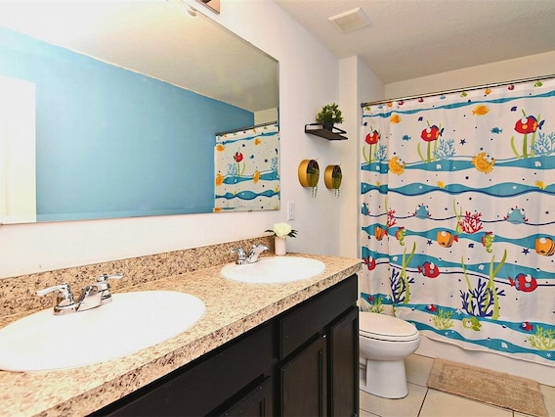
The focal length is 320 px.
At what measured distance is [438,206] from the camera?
2368mm

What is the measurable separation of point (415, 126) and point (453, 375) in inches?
69.6

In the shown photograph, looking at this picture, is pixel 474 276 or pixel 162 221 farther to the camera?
pixel 474 276

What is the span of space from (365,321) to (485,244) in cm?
99

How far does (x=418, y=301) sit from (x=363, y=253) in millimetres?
530

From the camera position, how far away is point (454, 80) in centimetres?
293

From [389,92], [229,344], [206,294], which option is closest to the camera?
[229,344]

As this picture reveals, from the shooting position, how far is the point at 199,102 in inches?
56.4

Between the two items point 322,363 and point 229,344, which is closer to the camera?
point 229,344

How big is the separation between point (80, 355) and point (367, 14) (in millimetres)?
2223

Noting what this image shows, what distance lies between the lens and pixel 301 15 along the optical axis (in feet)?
6.58

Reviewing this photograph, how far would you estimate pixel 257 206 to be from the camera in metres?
1.73

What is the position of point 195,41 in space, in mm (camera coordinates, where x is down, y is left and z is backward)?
(-746, 366, -1429)

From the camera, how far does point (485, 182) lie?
7.31ft

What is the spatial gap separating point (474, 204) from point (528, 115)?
0.64 meters

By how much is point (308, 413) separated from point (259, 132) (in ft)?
4.35

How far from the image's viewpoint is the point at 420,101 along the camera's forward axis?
2421mm

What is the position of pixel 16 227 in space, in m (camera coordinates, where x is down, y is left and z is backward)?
(0.05, 0.71, -0.86)

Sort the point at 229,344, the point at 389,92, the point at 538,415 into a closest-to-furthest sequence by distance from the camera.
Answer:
the point at 229,344, the point at 538,415, the point at 389,92

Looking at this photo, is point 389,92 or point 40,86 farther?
point 389,92

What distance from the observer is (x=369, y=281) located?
2635mm

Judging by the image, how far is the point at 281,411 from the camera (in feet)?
3.34

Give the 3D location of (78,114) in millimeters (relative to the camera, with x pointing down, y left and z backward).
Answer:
(-298, 629, -1000)
